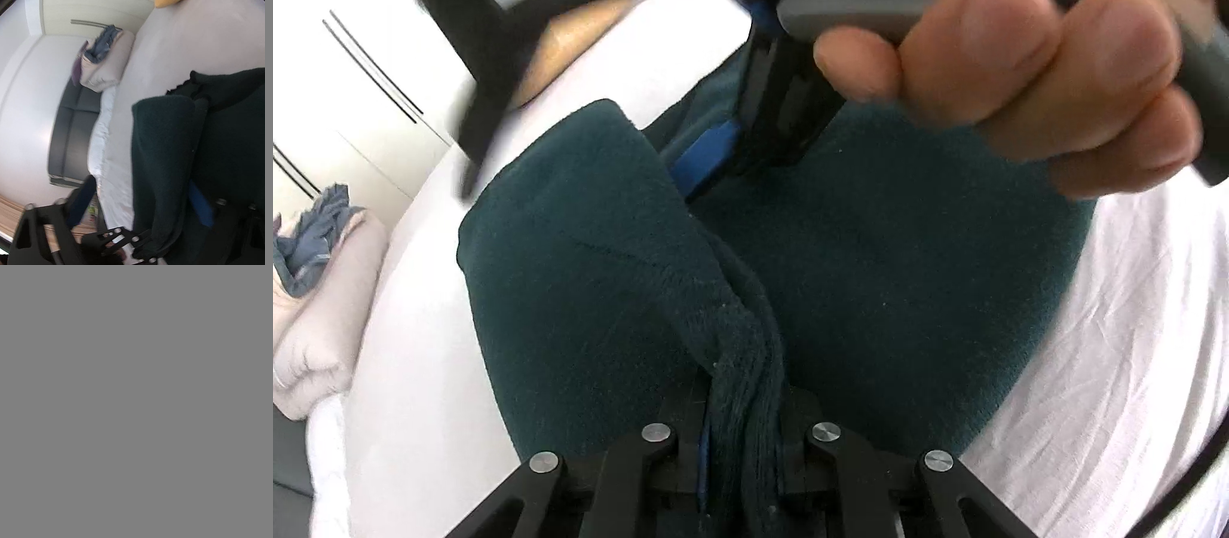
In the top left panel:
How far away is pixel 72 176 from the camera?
1342 millimetres

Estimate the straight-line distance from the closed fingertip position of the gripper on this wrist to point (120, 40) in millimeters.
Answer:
1241

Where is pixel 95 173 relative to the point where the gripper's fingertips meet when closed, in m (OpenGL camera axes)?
(-0.336, -0.302, -0.895)

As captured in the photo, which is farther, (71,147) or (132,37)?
(71,147)

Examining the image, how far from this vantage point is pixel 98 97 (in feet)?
4.92

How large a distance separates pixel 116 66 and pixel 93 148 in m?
0.77

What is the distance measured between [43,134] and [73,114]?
55.6 centimetres

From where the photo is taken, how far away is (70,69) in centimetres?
163.5

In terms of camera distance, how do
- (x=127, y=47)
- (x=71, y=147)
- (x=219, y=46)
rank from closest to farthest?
(x=219, y=46), (x=127, y=47), (x=71, y=147)

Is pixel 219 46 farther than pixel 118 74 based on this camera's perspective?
No

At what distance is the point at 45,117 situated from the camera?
1.46m

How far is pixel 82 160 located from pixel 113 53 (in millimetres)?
1188

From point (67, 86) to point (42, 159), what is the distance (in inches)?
40.96

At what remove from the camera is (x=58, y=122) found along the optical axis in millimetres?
1355

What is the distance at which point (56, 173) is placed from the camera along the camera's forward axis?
4.238ft

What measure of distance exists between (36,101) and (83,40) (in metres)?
1.38

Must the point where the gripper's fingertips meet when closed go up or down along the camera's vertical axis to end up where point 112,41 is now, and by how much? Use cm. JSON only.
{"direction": "up", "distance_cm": 89.0}

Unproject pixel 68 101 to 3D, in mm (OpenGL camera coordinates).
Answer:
(-821, 403, -1425)

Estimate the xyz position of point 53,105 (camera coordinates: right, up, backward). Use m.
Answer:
(-1.134, 0.410, -1.512)

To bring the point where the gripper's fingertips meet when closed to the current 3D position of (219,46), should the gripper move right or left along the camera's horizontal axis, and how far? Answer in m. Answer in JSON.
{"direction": "right", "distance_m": 0.105}

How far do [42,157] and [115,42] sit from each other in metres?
1.64

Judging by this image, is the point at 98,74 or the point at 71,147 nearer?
the point at 98,74

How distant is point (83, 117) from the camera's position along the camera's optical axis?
1.45m

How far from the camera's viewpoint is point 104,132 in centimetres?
109.6

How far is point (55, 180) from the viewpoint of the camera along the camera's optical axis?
127.3cm

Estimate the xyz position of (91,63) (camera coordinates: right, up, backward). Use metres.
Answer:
(-0.354, 0.594, -0.918)

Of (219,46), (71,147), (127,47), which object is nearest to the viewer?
(219,46)
